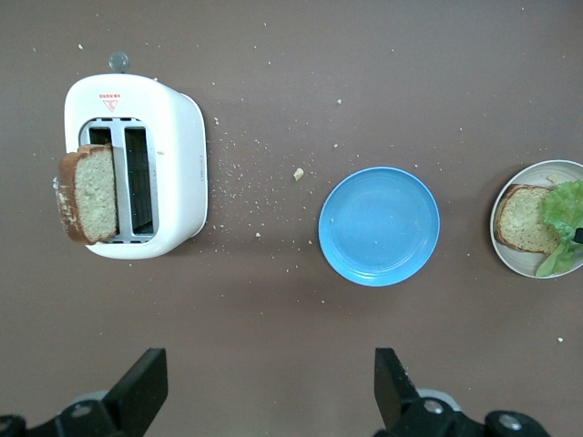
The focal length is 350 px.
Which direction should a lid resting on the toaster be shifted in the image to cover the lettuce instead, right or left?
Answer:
Right
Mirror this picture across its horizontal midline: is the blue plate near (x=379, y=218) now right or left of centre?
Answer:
Right
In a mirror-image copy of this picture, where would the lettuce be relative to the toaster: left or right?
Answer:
Left
